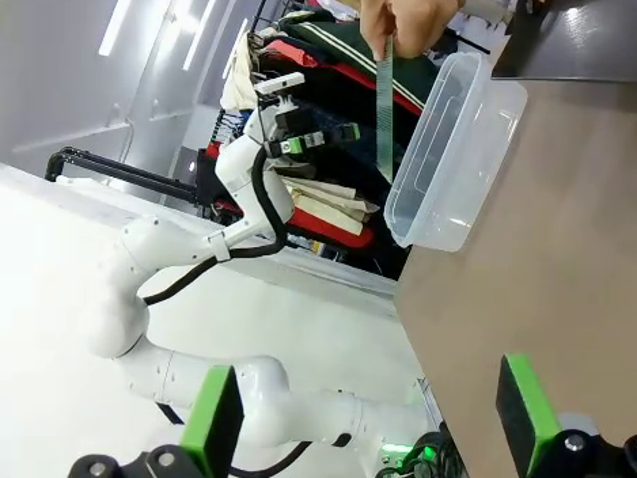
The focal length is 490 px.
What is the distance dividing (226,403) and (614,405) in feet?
1.217

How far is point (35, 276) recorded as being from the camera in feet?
6.471

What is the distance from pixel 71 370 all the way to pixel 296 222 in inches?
51.61

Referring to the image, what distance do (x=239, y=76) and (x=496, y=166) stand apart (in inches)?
57.77

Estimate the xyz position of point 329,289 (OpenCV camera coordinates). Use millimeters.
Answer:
(45, 220, 2120)

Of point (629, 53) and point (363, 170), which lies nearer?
point (629, 53)

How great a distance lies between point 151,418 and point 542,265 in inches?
84.67

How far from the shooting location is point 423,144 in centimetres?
86.8

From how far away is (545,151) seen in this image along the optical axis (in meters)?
0.606

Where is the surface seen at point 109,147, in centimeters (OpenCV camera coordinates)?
(-179.5, -76.8, 389.4)

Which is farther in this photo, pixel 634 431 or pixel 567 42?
pixel 567 42

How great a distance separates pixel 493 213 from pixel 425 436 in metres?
0.482

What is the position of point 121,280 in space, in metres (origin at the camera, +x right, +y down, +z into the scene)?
(-0.370, 0.078, 0.870)

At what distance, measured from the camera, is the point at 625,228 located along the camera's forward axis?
1.350ft

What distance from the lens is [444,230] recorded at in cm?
74.4

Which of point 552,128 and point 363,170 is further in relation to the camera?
point 363,170

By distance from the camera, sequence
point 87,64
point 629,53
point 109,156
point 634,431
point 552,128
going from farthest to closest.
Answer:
1. point 109,156
2. point 87,64
3. point 552,128
4. point 629,53
5. point 634,431

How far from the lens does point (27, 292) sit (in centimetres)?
199.6

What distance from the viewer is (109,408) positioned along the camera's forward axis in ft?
7.145

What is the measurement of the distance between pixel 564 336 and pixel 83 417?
241.5 cm

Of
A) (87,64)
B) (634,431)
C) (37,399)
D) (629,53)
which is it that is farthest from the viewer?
(87,64)

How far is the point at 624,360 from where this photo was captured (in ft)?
1.185

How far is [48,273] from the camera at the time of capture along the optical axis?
6.459 feet
